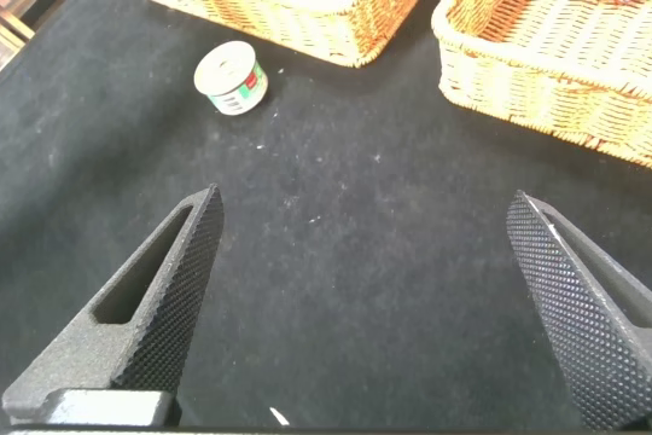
> How about the tin can, does it exceed 110 millimetres across? True or false?
false
> Let me know the depth of the tin can. Report lengths in millimetres. A rough figure will do. Spell it out.
three hundred seventy-eight millimetres
